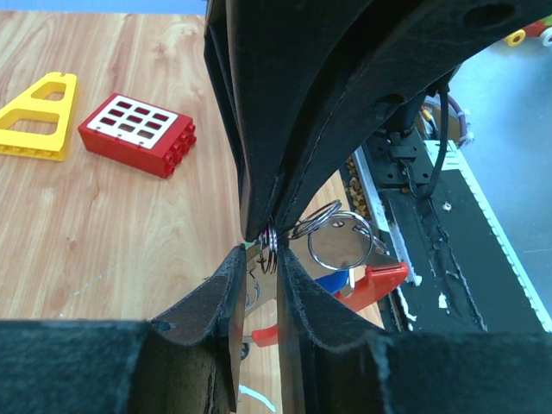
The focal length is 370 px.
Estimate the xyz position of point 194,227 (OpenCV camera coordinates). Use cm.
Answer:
(-7.6, 1.9, 34.6)

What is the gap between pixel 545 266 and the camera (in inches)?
14.18

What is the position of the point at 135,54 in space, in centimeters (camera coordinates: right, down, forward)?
(-19.0, -20.6, 49.8)

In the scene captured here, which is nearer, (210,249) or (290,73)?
(290,73)

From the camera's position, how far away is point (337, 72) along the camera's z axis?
3.19 inches

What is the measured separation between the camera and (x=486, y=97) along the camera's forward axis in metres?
0.517

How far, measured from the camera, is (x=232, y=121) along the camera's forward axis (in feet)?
0.462

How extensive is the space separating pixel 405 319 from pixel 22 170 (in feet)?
1.280

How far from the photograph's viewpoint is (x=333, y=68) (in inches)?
3.20

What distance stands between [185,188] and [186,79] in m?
0.180

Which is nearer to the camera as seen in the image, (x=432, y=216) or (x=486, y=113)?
(x=432, y=216)

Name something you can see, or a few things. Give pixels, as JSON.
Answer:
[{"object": "keyring", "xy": [270, 242]}]

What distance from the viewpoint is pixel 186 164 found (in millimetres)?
391

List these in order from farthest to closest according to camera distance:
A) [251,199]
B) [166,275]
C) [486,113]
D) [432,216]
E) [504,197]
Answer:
[486,113] → [504,197] → [432,216] → [166,275] → [251,199]

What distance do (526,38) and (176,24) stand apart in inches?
22.37

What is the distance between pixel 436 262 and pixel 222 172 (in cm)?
22.7

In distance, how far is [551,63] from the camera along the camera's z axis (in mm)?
588

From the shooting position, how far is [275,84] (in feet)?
0.257
